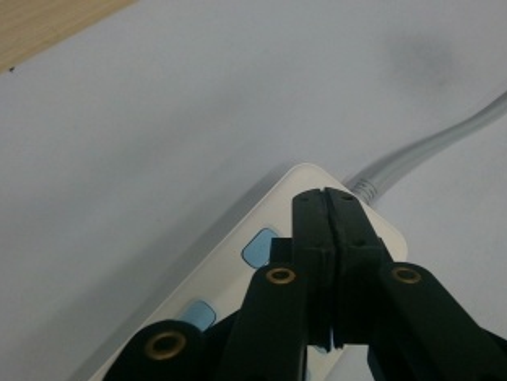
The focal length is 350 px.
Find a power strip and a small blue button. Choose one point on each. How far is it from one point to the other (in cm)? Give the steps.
Power strip: pixel (207, 297), depth ≈ 14.9 cm
Small blue button: pixel (257, 249), depth ≈ 15.8 cm
Difference in the image plane ≈ 2.8 cm
Depth difference = 15.8 - 14.9 = 0.9 cm
Distance = sqrt(difference in the image plane^2 + depth difference^2) = sqrt(2.8^2 + 0.9^2) = 2.9 cm
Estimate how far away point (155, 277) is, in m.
0.18
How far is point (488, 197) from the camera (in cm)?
21.8
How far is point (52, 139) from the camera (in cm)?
19.5
